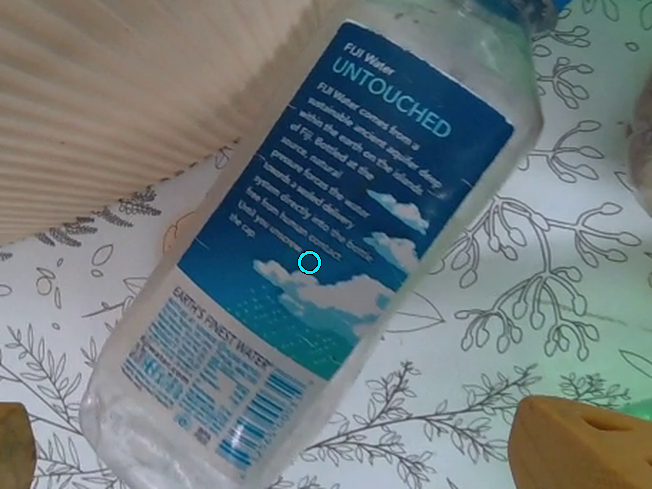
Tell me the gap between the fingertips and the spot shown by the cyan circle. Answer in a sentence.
Distance from the claw tips to the spot shown by the cyan circle is estimated at 3.2 cm.
